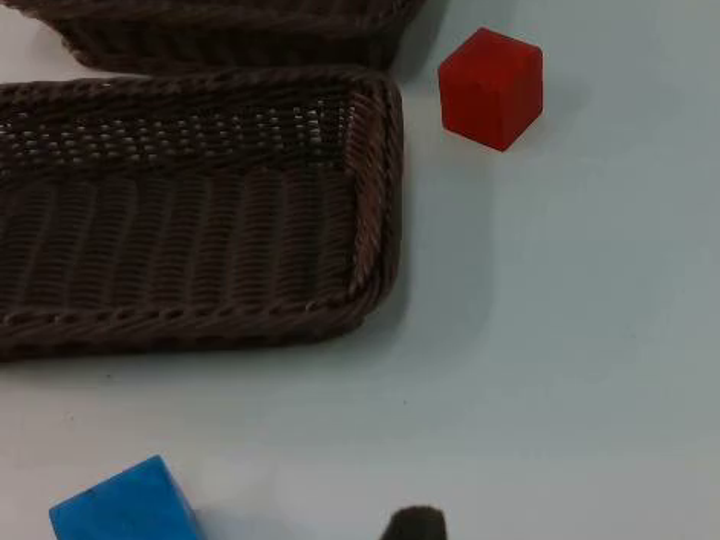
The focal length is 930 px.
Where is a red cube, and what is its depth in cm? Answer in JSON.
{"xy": [491, 81], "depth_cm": 56.2}
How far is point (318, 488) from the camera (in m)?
0.442
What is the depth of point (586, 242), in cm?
53.8
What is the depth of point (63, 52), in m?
0.687
